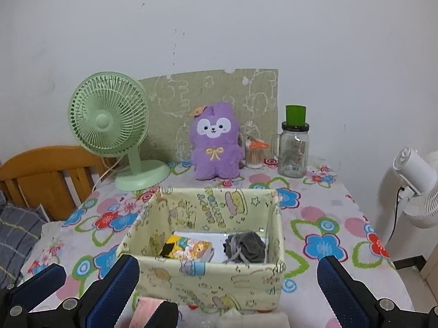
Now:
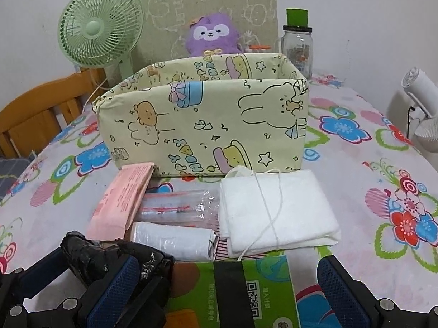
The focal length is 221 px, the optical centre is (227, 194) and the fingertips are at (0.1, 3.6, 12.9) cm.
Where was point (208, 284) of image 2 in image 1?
out of view
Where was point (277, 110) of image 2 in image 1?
[260, 282]
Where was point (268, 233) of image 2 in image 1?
out of view
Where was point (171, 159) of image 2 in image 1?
[180, 297]
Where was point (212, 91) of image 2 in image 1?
[212, 272]
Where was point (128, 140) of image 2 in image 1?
[147, 283]
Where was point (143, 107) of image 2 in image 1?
[159, 270]
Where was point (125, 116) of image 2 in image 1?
[145, 270]
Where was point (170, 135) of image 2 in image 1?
[180, 286]
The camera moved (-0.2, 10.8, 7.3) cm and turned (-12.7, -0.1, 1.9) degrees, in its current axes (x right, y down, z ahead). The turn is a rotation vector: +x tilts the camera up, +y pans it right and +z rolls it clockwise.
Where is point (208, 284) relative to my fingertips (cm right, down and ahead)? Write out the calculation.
Match in image 1: out of view, so can't triangulate
Estimated depth ≈ 11.8 cm
Right of the camera ≈ -1.1 cm
Down from the camera ≈ 5.1 cm
From the fingertips = (right, down, depth) - fingertips = (-1.1, 5.1, 11.8) - (0.1, 3.6, 12.9) = (-1.2, 1.5, -1.1) cm
If I closed now, would that point be between the fingertips? maybe
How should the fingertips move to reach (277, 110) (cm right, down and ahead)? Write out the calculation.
Match in image 1: (260, 282)
Lens distortion: too large to triangulate
Estimated depth ≈ 16.2 cm
Right of the camera ≈ 4.0 cm
Down from the camera ≈ -6.6 cm
From the fingertips = (right, down, depth) - fingertips = (4.0, -6.6, 16.2) - (0.1, 3.6, 12.9) = (3.9, -10.2, 3.3) cm
If I closed now, would that point be between the fingertips? no
